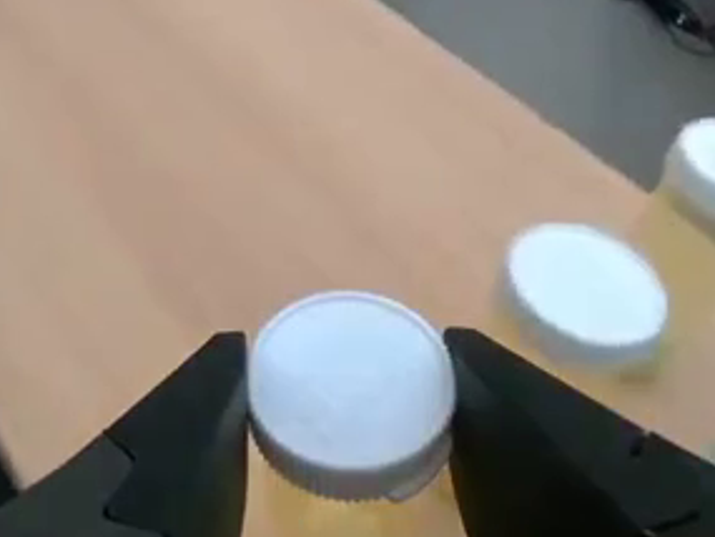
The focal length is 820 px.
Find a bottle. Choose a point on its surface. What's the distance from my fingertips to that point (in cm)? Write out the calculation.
Where the fingertips would meet: at (341, 363), depth ≈ 10.9 cm
Bottle: at (349, 370), depth ≈ 10.1 cm
Forward = object depth - fingertip depth = 10.1 - 10.9 = -0.8 cm
Right of the fingertips ≈ 0.0 cm
Down from the fingertips ≈ 0.0 cm
Straight-line distance = √(forward² + right² + down²) = √((-0.8)² + 0.0² + 0.0²) = 0.8 cm
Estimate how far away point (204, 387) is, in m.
0.085
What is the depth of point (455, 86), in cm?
27.5
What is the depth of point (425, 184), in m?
0.238
